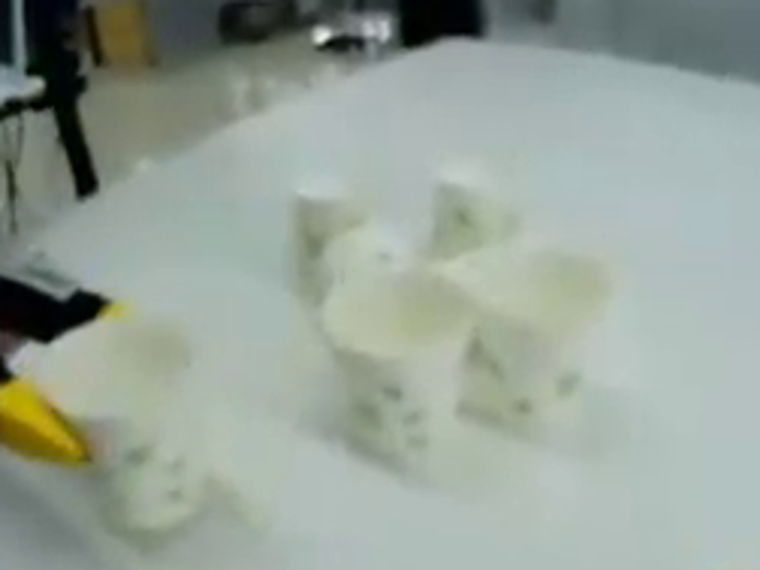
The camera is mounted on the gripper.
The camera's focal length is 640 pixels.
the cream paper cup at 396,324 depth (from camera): 11.9 in
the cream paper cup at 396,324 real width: 2.2 in
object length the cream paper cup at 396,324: 4.0 in
